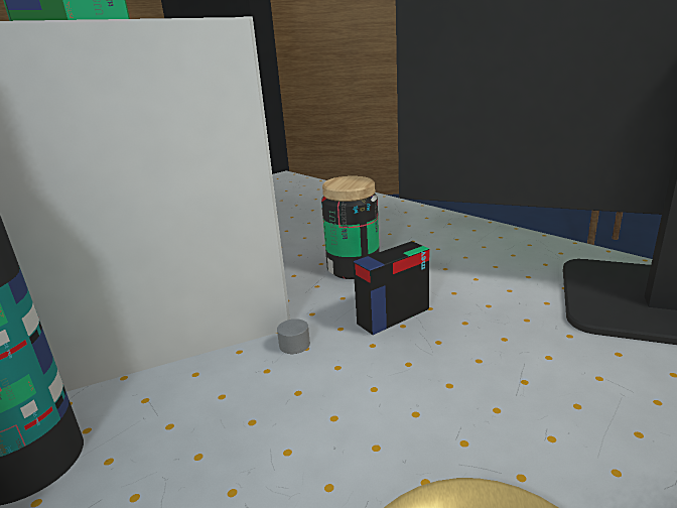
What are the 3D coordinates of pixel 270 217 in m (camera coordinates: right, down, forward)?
(-0.064, -0.035, 0.473)

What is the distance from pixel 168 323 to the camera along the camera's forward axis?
0.473 meters

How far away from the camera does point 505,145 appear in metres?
0.507

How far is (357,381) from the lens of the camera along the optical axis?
1.433 ft

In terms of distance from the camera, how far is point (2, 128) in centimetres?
37.3

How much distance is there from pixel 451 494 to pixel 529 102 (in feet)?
1.237

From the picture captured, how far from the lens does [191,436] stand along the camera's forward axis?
15.47 inches

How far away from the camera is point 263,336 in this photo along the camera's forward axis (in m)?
0.517

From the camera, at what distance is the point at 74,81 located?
37.8cm

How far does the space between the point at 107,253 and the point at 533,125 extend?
1.391ft

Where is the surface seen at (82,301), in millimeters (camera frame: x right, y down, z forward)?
(-219, 41, 437)

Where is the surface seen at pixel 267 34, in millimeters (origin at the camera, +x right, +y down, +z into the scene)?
(-256, -808, 1813)

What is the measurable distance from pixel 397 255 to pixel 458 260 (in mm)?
186

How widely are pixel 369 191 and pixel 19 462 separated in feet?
1.339

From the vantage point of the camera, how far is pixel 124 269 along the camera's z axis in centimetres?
44.0

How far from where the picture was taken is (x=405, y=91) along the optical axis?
1.721 ft
